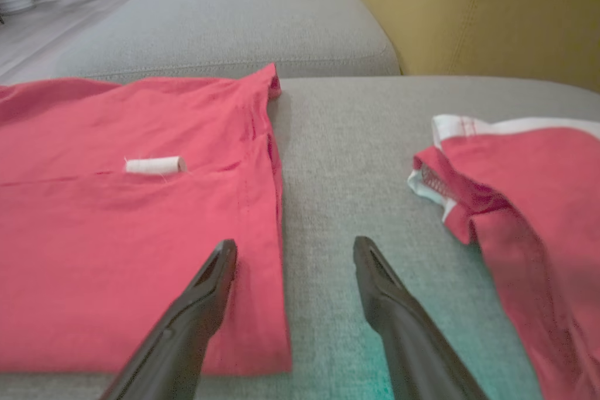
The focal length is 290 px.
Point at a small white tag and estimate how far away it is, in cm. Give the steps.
Location: (156, 164)
Endpoints: (124, 168), (185, 164)
Size in the image = sqrt((185 - 124)**2 + (168 - 164)**2) = 61 px
Real size ~ 3.1 cm
Distance from the camera = focal length * real size / size in the image = 290 * 3.1 / 61 = 14.7 cm
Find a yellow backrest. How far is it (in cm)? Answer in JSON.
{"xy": [501, 31], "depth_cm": 32.5}
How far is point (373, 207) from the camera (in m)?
0.14
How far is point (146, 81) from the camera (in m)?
0.22
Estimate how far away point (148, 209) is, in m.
0.14
